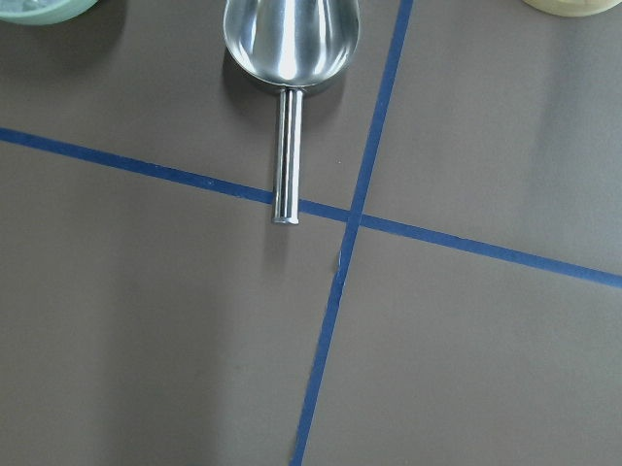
- Quick one: depth of the spot at pixel [534, 128]?
(1) 155.3 cm
(2) 59.7 cm
(3) 37.0 cm
(4) 96.3 cm
- (3)
- Give me the depth of the spot at pixel [459, 237].
(1) 36.7 cm
(2) 71.5 cm
- (1)
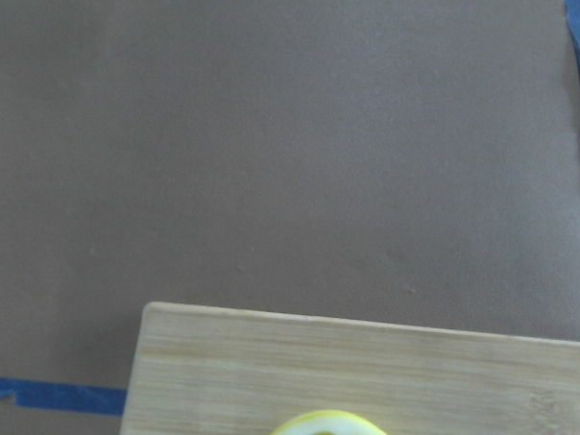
- Quick one: depth of the spot at pixel [237, 406]?
(1) 4.1 cm
(2) 16.0 cm
(3) 8.1 cm
(4) 31.7 cm
- (2)
- Give me the depth of the spot at pixel [96, 391].
(1) 18.0 cm
(2) 32.0 cm
- (1)
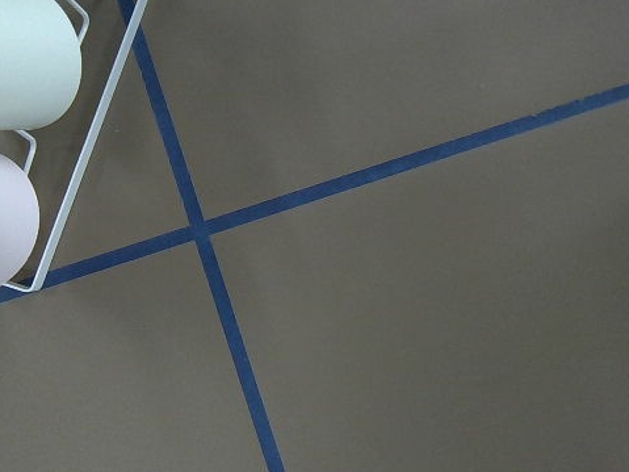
- Quick one: depth of the spot at pixel [437, 317]?
(1) 40.3 cm
(2) 64.2 cm
- (1)
- Give me the depth of the spot at pixel [596, 124].
(1) 76.2 cm
(2) 22.5 cm
(3) 41.4 cm
- (3)
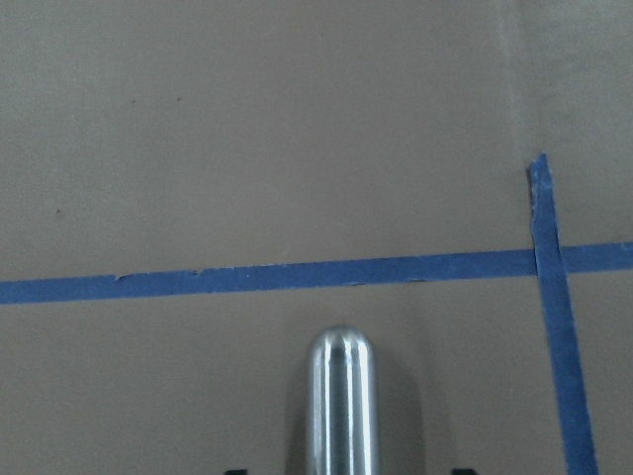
- Quick one: depth of the spot at pixel [378, 238]?
(1) 17.8 cm
(2) 8.6 cm
(3) 36.6 cm
- (1)
- Give me the depth of the spot at pixel [576, 398].
(1) 8.4 cm
(2) 29.1 cm
(3) 15.6 cm
(4) 4.5 cm
- (3)
